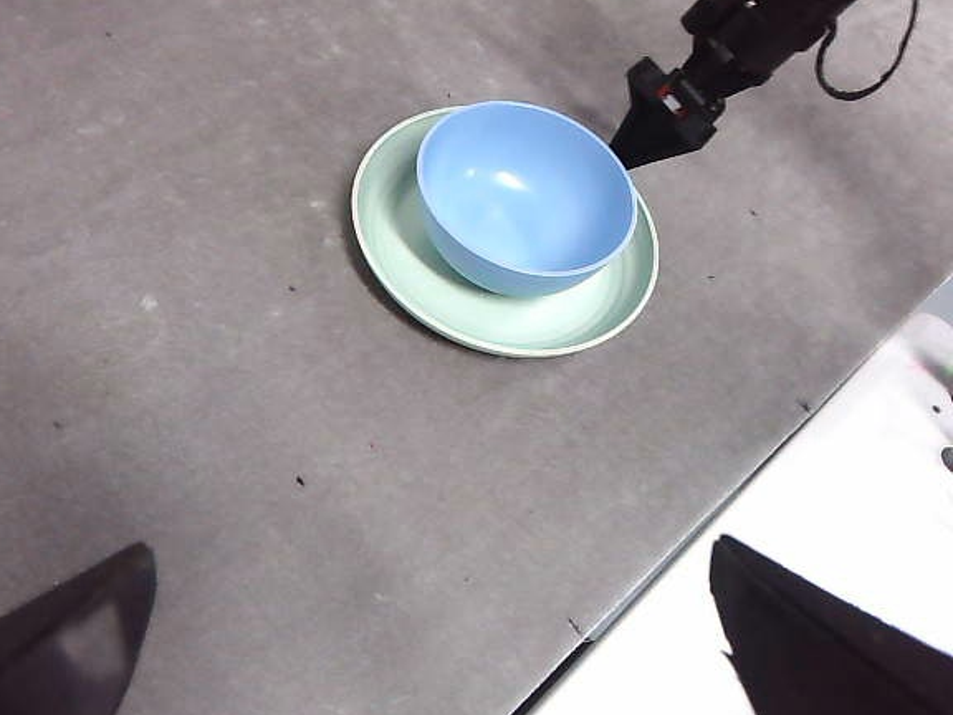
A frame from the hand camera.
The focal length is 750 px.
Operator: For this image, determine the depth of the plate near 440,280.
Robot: 46.7 cm
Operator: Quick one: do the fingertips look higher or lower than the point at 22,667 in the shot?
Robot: higher
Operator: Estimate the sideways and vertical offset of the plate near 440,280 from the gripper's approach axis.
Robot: 0.2 cm to the right / 3.4 cm down
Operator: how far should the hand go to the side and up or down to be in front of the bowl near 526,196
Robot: 6.1 cm to the right / 0.9 cm up
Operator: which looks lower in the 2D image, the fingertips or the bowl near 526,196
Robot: the fingertips
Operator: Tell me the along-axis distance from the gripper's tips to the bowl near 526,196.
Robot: 42.0 cm
